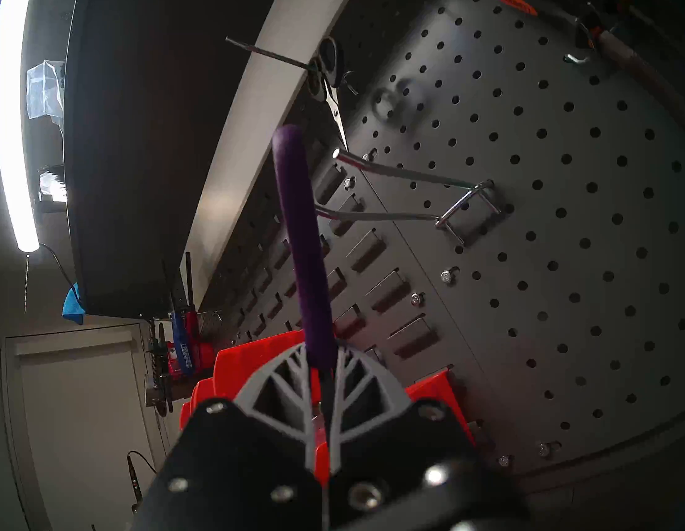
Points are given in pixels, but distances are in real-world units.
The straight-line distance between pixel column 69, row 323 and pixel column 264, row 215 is 257.5 cm.
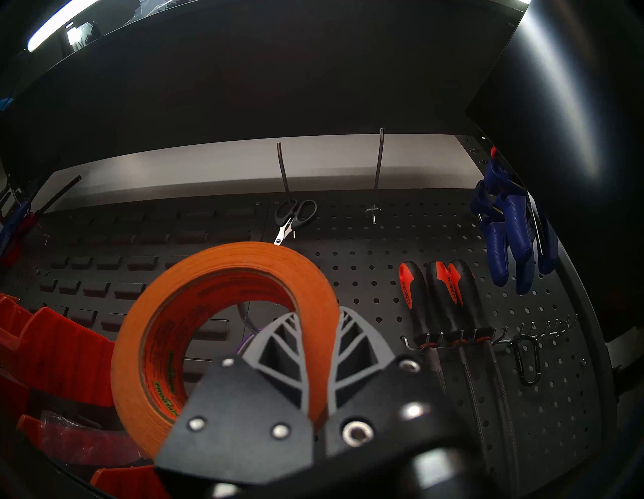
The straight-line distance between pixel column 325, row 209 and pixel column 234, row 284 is 29.2 cm.
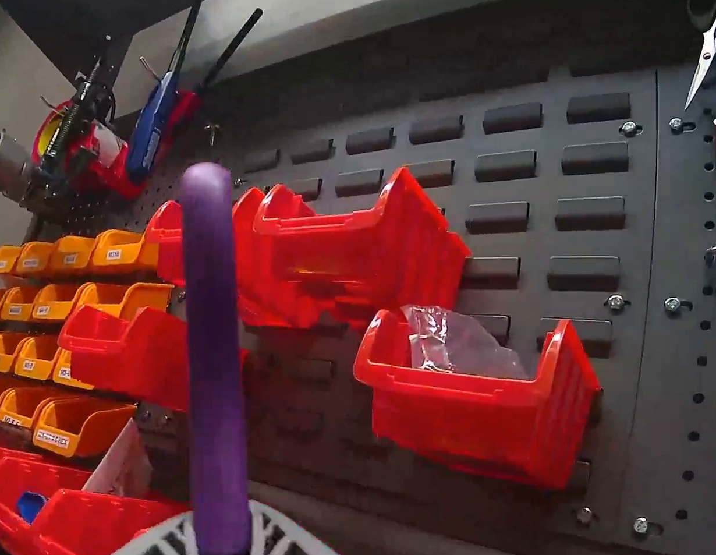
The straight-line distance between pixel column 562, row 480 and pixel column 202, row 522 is 31.9 cm.
